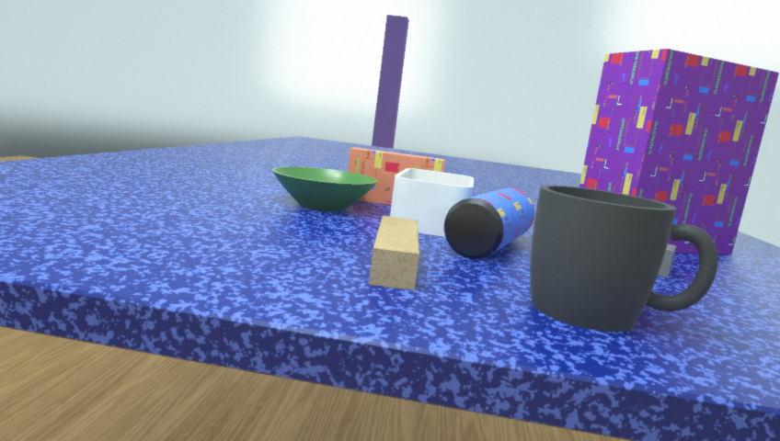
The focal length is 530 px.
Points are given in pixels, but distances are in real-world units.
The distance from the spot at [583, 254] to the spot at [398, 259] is 11.5 cm.
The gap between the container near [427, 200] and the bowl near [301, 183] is 2.5 cm.
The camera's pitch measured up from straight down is 79°.
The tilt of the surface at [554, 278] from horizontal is 83°.
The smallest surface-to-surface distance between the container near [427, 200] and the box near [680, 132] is 13.1 cm.
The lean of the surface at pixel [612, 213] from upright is 0°.
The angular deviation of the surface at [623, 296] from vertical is 8°.
